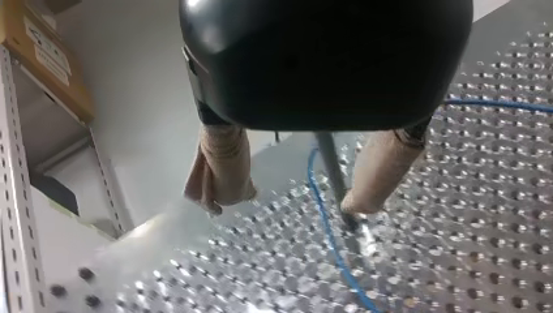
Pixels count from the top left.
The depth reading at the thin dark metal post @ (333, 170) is 270 millimetres.
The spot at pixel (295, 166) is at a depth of 384 millimetres.
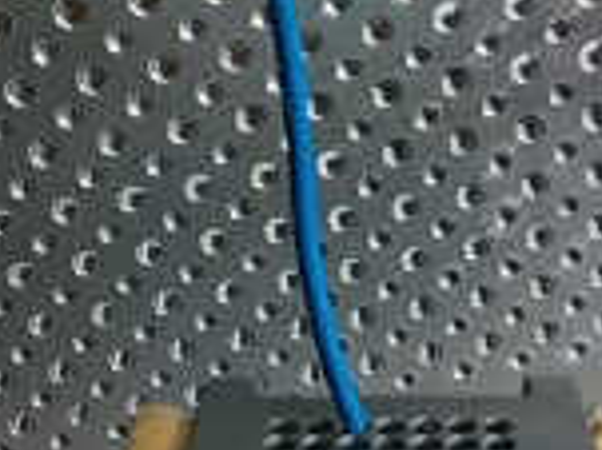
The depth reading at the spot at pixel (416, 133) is 354 millimetres.
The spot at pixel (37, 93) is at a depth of 341 millimetres.
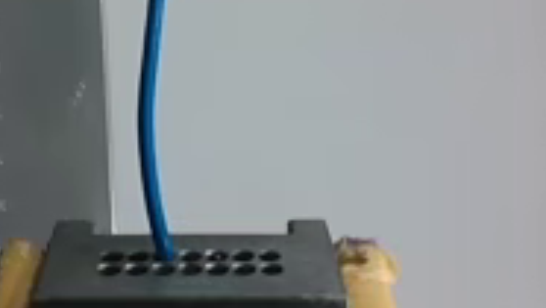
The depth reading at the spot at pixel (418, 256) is 437 millimetres.
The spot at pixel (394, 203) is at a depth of 430 millimetres.
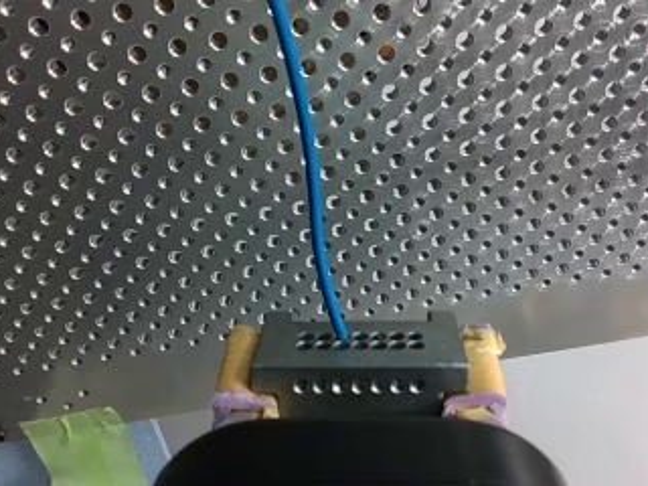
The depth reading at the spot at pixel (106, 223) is 359 millimetres.
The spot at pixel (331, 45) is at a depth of 306 millimetres.
